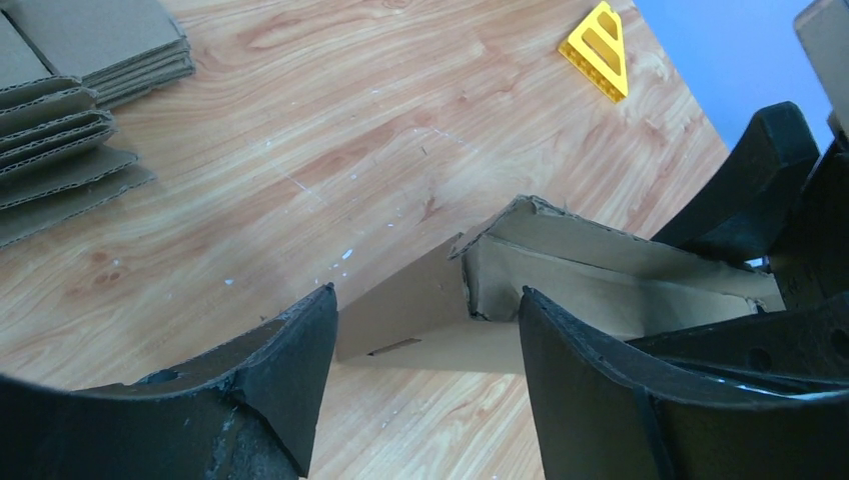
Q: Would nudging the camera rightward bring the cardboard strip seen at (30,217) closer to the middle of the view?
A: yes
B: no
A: B
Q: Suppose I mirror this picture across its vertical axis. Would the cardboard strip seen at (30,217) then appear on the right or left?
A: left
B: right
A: B
